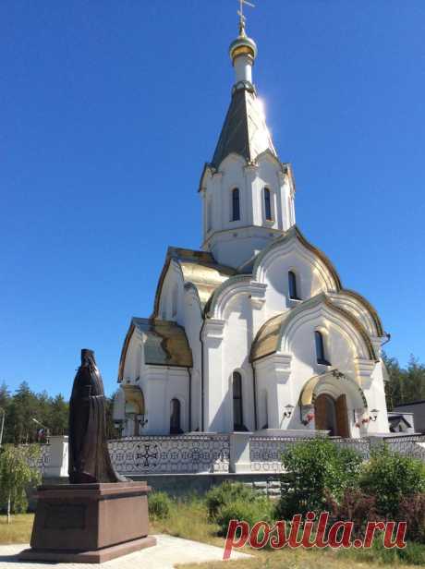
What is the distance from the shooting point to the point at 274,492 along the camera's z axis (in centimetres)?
1220

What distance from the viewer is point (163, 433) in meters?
17.6

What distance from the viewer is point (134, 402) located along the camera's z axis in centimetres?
1828

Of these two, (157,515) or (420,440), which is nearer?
(157,515)

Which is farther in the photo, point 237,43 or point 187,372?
point 237,43

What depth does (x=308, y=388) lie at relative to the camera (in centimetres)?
1639

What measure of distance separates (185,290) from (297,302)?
4505mm

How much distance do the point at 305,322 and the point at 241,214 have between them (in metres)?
6.70

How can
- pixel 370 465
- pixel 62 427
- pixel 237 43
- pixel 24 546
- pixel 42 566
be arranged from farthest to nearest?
1. pixel 62 427
2. pixel 237 43
3. pixel 370 465
4. pixel 24 546
5. pixel 42 566

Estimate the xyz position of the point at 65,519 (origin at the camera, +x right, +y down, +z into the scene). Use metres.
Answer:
(-1.96, 3.13, 6.52)

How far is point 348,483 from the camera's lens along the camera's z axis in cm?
955

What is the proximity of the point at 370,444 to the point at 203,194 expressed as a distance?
14748mm

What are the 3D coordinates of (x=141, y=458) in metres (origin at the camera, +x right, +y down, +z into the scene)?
(-1.75, 4.32, 12.12)

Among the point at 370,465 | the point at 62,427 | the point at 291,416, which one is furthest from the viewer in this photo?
the point at 62,427

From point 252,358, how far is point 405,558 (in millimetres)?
10929

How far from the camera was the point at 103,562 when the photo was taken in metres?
6.14

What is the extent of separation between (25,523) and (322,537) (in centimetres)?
580

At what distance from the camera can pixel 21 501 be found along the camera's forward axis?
10438 mm

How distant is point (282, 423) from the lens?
15.9 m

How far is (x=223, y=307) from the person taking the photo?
17938mm

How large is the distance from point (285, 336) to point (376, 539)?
31.7ft

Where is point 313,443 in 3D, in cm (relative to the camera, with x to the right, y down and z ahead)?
(211, 333, 1022)

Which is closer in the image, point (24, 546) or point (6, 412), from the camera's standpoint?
point (24, 546)
